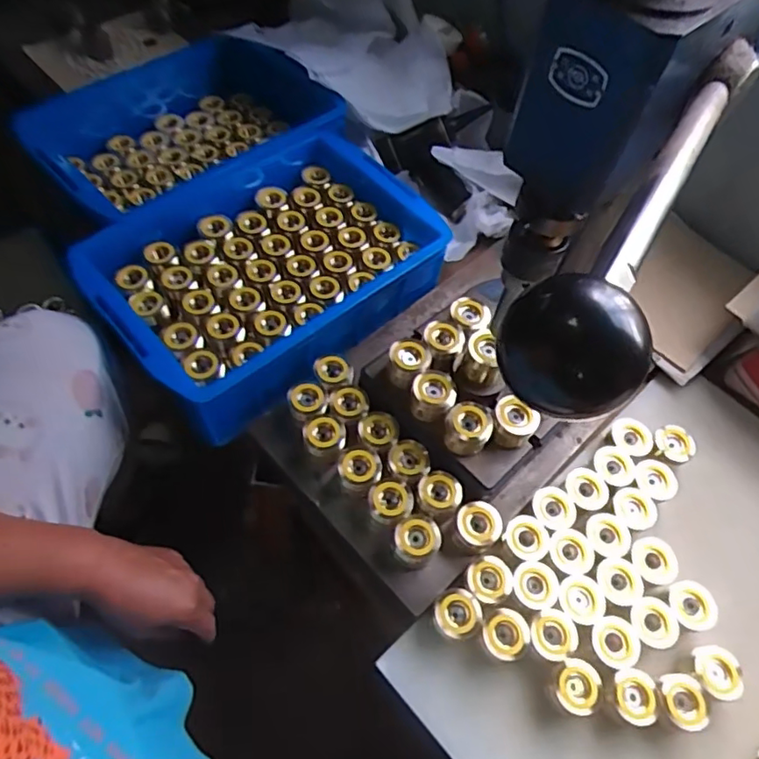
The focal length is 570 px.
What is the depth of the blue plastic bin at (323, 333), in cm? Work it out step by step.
Edges: (134, 357), (384, 168)
Real size ≈ 35.7 cm
Size in the image = √((384 − 134)² + (357 − 168)²) = 313 px
Distance = focal length × real size ÷ size in the image = 570 × 35.7 ÷ 313 = 65.0 cm
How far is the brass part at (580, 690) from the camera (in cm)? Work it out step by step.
Edges: (578, 658), (578, 716)
Real size ≈ 4.9 cm
Size in the image = 716 − 658 = 58 px
Distance = focal length × real size ÷ size in the image = 570 × 4.9 ÷ 58 = 48.2 cm
